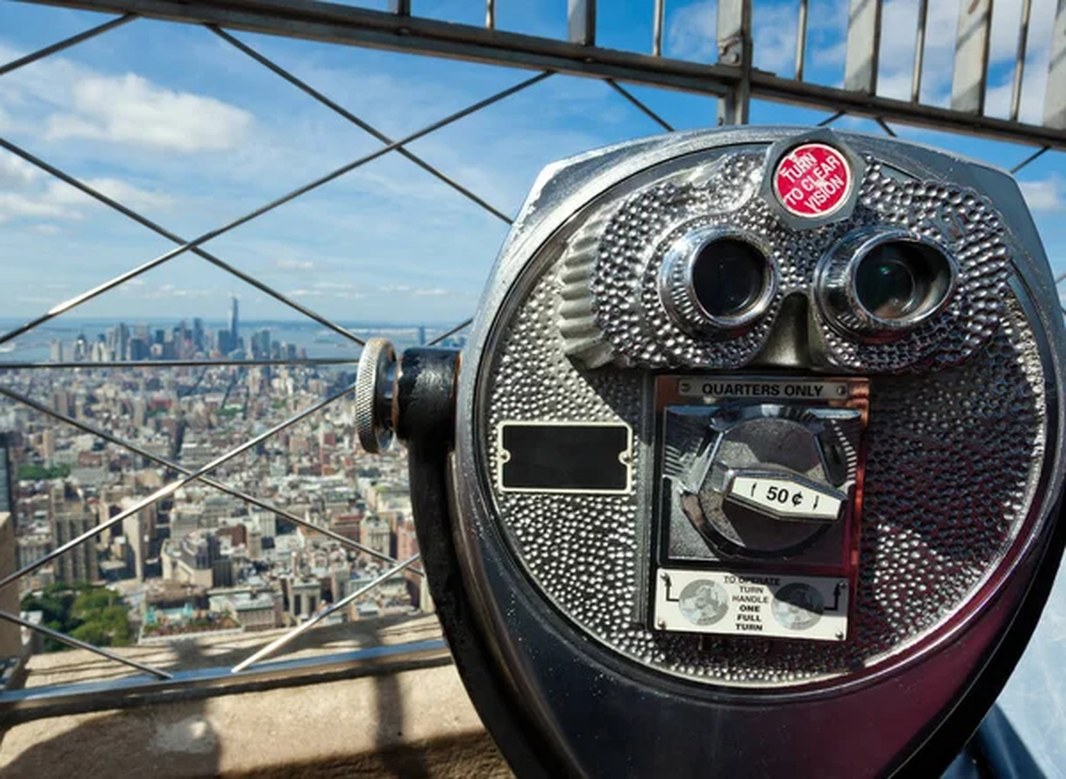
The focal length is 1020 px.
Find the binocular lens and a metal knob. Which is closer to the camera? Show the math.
Binocular lens: pixel (885, 281), depth ≈ 42.6 cm
Metal knob: pixel (375, 395), depth ≈ 46.9 cm
Depths: 42.6 < 46.9
Answer: binocular lens
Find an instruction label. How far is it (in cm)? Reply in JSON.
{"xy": [752, 603], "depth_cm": 44.8}
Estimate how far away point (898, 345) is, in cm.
42.6
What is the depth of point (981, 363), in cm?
44.5
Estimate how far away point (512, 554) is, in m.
0.449
